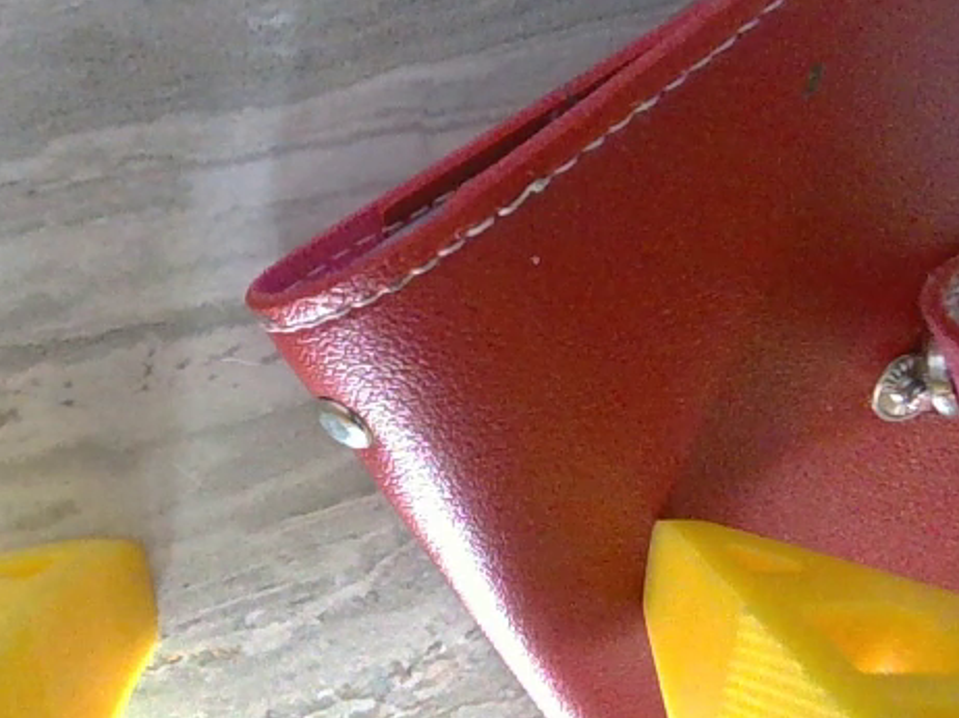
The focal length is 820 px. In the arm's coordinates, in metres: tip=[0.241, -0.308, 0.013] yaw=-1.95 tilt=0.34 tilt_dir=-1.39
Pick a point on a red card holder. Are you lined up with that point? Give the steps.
Red card holder: at (632, 314)
Going straight down, the gripper lands at: (371, 540)
Gap right in the picture ~ 0.023 m
Gap up in the picture ~ 0.032 m
Picture right, in the arm's axes = (cos(yaw), sin(yaw)) = (cos(-1.95), sin(-1.95)) = (-0.370, -0.929)
Picture up, in the arm's axes = (-sin(yaw), cos(yaw)) = (0.929, -0.370)
Move = gap right * picture right + gap up * picture up = 0.023 * (-0.370, -0.929) + 0.032 * (0.929, -0.370) = (0.021, -0.033) m
Target = tip + move = (0.241, -0.308) + (0.021, -0.033) = (0.262, -0.341) m
Distance to move = sqrt(0.021**2 + (-0.033)**2) = 0.039 m
Lined up (within 0.02 m)? 0.039 >= 0.02, so no
